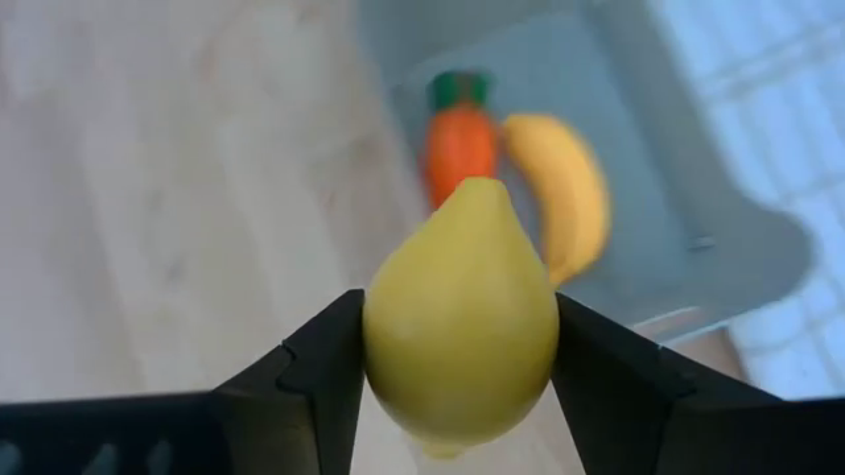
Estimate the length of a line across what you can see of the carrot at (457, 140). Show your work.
Actual size ≈ 3.6 cm
Edge pixels: (427, 140), (497, 140)
Apparent size = 497 − 427 = 70 px
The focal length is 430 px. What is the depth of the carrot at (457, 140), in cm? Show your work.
Depth = focal length × actual size / apparent size = 430 × 3.6 / 70 = 22.1 cm
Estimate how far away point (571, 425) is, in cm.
9.5
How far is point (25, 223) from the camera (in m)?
0.280
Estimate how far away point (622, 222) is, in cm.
23.7
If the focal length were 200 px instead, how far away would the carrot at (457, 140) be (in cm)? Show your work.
Depth = focal length × actual size / apparent size = 200 × 3.6 / 70 = 10.3 cm
